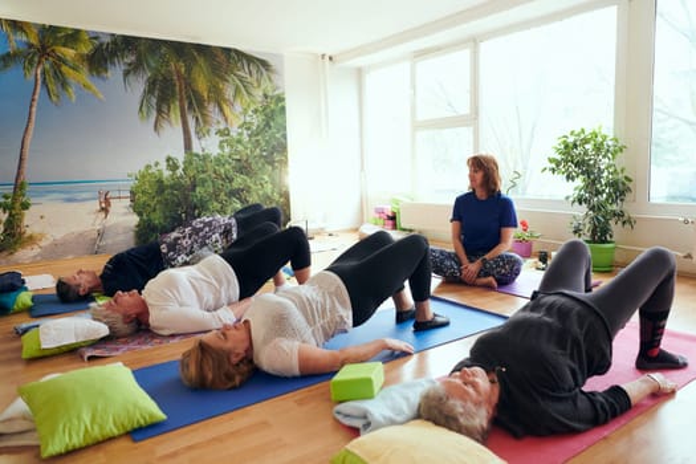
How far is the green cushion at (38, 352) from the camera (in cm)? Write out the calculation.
Edge pixels: (21, 356), (97, 341)
True size ≈ 40.1 cm
Size in the image = √((97 - 21)² + (356 - 341)²) = 77 px
Focal length ≈ 530 px
Distance = focal length × true size / size in the image = 530 × 40.1 / 77 = 276.0 cm
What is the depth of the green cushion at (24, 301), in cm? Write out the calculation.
Edge pixels: (22, 291), (22, 311)
True size ≈ 13.8 cm
Size in the image = 311 - 291 = 20 px
Distance = focal length × true size / size in the image = 530 × 13.8 / 20 = 365.7 cm
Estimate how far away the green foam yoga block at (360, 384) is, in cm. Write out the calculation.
Edge pixels: (329, 385), (384, 378)
True size ≈ 20.9 cm
Size in the image = √((384 - 329)² + (385 - 378)²) = 55 px
Distance = focal length × true size / size in the image = 530 × 20.9 / 55 = 201.4 cm
